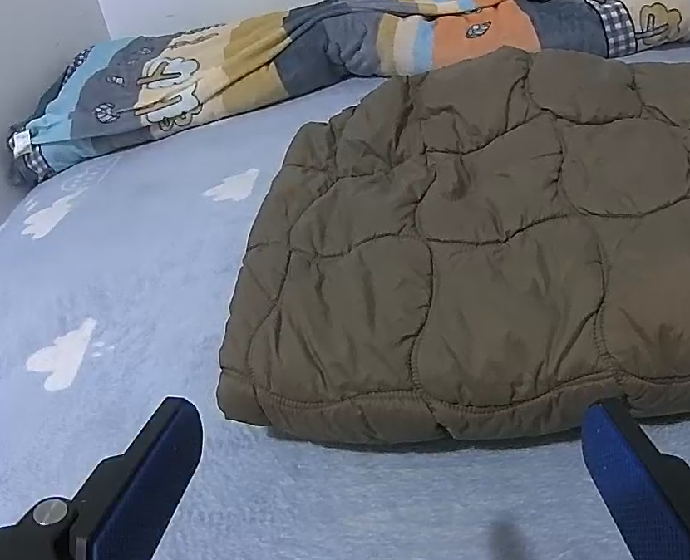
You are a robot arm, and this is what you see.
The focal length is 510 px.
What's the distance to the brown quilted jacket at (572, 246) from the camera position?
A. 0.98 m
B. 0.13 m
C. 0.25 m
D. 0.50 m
C

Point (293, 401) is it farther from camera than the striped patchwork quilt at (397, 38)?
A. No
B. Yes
A

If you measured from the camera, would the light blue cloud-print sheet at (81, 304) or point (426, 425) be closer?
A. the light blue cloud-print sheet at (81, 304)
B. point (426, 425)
B

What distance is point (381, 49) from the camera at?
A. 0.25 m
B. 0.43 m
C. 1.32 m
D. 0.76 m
D

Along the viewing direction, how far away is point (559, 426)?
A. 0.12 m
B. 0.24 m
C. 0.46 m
B

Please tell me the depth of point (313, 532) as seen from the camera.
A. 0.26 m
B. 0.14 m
A

